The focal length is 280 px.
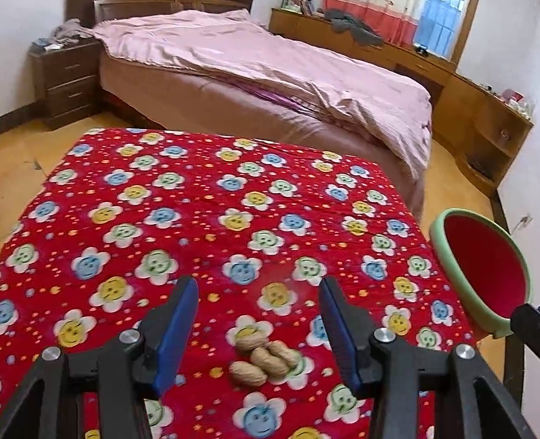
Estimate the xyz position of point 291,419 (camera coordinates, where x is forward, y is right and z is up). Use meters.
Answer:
(0.183, 0.018, -0.158)

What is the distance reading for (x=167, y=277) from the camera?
10.25 inches

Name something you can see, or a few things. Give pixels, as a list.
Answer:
- rumpled pink cover (265, 61)

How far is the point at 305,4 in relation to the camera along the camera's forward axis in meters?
2.86

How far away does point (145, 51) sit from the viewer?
123.3 cm

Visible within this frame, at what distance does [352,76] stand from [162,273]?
1530 mm

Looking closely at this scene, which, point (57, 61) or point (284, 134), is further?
point (57, 61)

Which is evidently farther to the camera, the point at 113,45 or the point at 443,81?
the point at 443,81

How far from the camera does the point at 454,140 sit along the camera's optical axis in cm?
245.2

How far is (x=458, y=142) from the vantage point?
241.4cm

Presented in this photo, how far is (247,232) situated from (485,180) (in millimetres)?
2618

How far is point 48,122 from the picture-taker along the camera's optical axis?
4.255ft

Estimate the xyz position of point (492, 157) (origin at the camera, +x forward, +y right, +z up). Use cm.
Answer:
(201.3, 209.9, 55.9)

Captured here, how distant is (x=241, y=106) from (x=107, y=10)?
1.48 meters

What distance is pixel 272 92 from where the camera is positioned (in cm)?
100.1

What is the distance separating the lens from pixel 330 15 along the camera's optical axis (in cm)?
272.2

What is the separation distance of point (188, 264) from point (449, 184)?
226.6 cm

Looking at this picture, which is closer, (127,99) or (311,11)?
(127,99)
